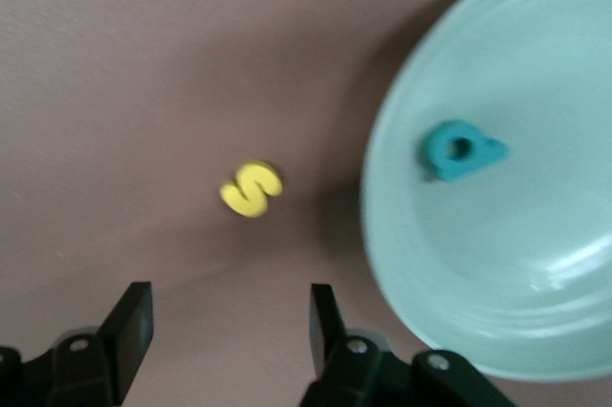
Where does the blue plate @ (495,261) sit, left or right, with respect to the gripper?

right

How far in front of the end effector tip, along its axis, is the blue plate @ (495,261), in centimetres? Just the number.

4.6

